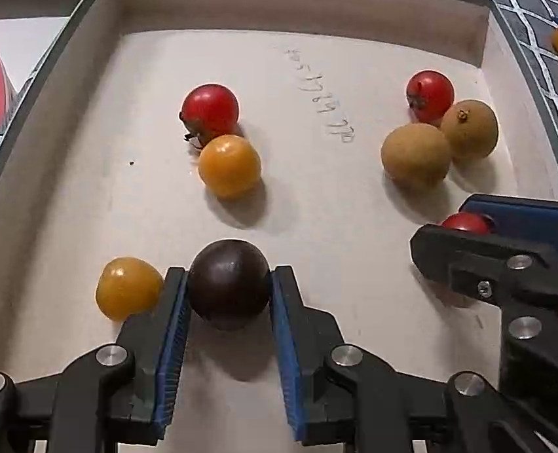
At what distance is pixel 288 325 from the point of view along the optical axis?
9.6 centimetres

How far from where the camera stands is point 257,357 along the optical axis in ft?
0.407

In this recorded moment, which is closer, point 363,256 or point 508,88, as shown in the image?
point 363,256

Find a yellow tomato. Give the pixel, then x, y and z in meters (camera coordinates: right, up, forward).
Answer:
(130, 287), at (-0.042, -0.018, 0.110)

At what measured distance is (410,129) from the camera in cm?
13.9

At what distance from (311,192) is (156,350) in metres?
0.086

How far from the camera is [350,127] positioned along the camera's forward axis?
6.42 inches

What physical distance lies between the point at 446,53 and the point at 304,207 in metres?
0.125

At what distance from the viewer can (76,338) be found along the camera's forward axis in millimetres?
121

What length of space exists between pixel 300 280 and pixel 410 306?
0.130ft

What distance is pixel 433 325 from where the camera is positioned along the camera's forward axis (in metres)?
0.132

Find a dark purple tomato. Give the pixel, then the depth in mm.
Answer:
(229, 285), 107 mm

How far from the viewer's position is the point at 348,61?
7.09 inches

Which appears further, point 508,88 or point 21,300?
point 508,88

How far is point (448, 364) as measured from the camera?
126mm

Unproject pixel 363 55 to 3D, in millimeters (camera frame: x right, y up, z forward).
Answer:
(43, 82, 183)

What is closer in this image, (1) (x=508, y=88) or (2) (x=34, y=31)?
(1) (x=508, y=88)

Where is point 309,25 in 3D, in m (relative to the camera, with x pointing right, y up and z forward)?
(0.018, 0.101, 0.187)

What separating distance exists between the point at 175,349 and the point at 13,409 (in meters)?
0.041
